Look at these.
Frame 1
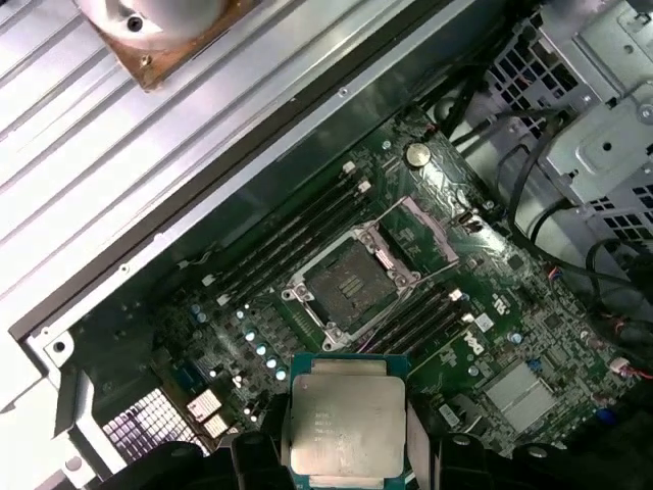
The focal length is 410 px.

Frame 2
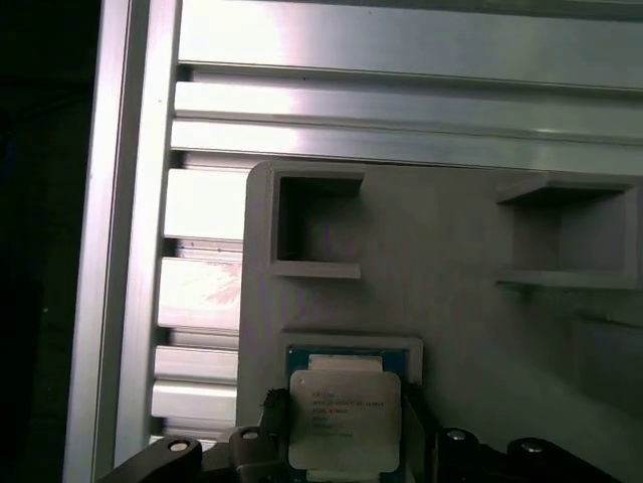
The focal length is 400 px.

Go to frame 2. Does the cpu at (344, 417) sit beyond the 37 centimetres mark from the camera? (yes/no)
no
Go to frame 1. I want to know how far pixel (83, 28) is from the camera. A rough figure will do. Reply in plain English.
Roughly 38 centimetres.
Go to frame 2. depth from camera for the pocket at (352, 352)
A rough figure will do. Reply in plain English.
About 16 centimetres.
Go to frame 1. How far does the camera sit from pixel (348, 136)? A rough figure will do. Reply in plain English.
31 centimetres.
